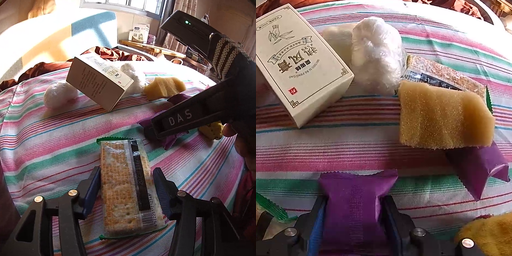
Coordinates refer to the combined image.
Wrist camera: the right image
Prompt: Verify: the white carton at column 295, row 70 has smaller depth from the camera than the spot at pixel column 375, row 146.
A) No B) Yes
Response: B

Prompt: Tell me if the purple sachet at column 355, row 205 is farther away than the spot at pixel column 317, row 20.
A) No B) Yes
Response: A

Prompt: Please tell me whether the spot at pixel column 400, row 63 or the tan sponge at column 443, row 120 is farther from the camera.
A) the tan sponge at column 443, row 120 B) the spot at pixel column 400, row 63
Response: B

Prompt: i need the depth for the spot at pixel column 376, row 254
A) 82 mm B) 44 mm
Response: A

